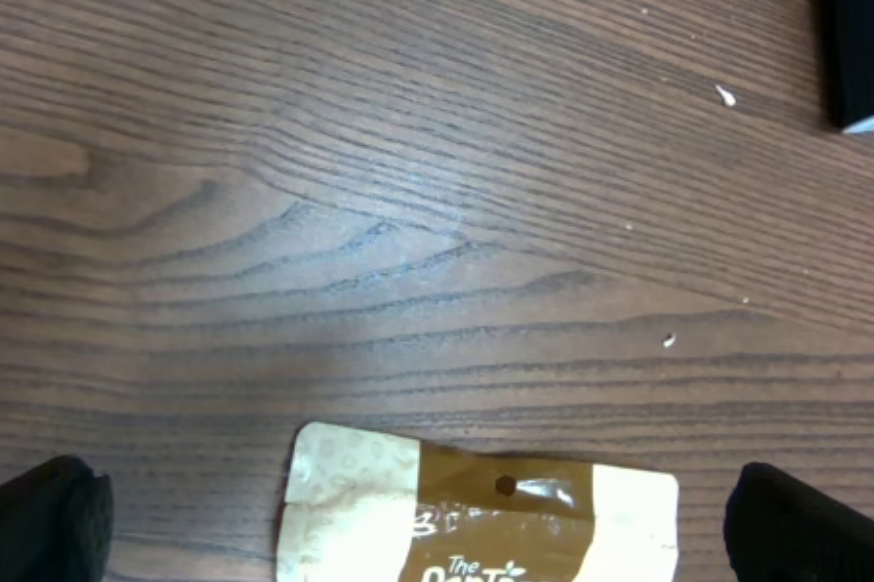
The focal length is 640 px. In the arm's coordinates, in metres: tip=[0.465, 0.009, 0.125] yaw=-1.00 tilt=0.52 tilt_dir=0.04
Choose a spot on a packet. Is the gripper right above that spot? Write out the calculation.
Packet: at (432, 532)
Spot straight below the gripper: (294, 364)
Error right in the image ≈ 0.046 m
Error up in the image ≈ -0.057 m
Image right, in the arm's axes = (cos(yaw), sin(yaw)) = (cos(-1.00), sin(-1.00)) = (0.540, -0.841)
Image up, in the arm's axes = (-sin(yaw), cos(yaw)) = (0.841, 0.540)
Move = error right * image right + error up * image up = 0.046 * (0.540, -0.841) + (-0.057) * (0.841, 0.540) = (-0.023, -0.069) m
New position = tip + move = (0.465, 0.009) + (-0.023, -0.069) = (0.442, -0.060) m
Length of the move = sqrt((-0.023)^2 + (-0.069)^2) = 0.073 m
Lined up (within 0.02 m)? 0.073 >= 0.02, so no
